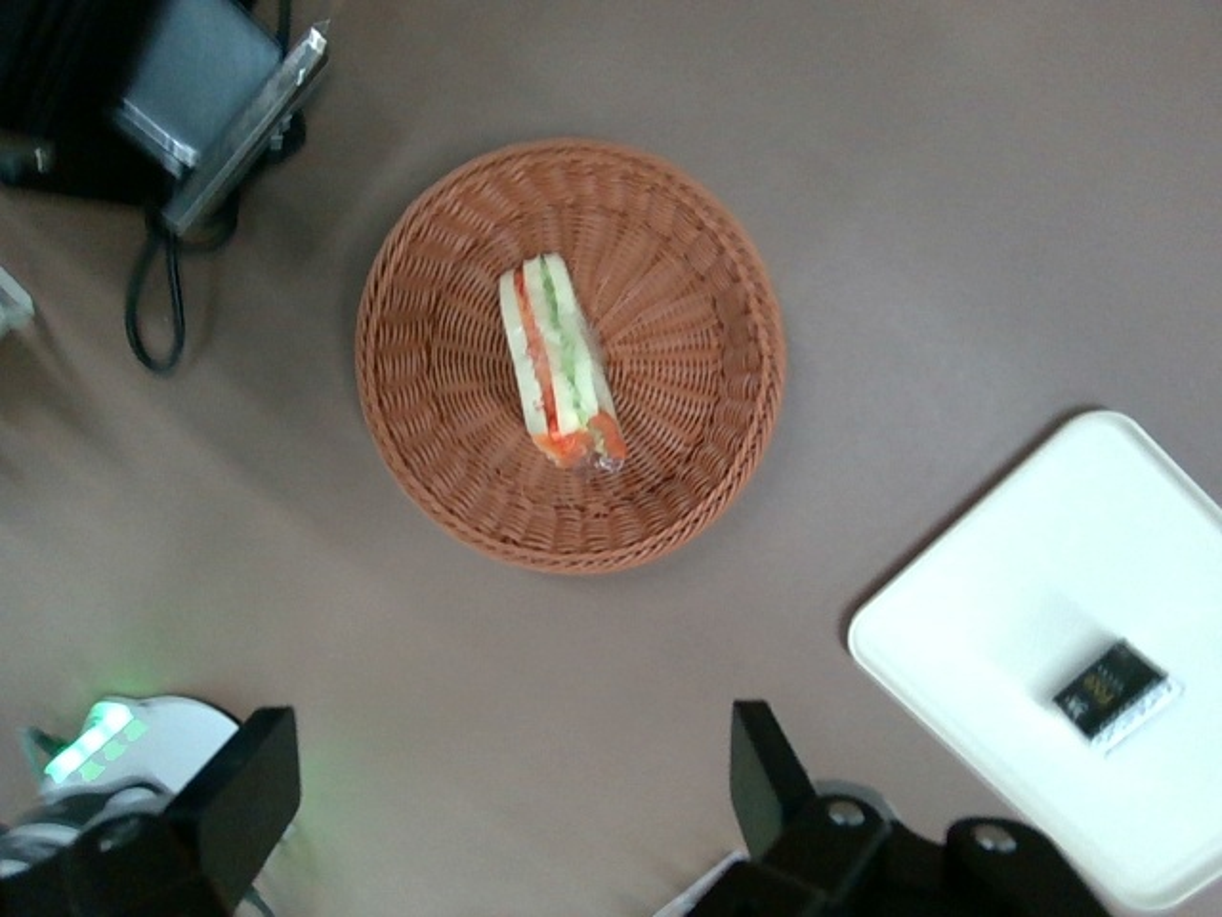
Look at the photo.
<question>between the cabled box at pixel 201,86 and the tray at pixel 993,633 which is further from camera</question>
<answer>The tray.</answer>
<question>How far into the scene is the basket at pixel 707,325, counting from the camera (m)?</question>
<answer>0.532 m.</answer>
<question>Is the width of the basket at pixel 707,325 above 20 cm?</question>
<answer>Yes.</answer>
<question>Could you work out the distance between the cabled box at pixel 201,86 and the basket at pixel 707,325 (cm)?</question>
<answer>36.7 cm.</answer>
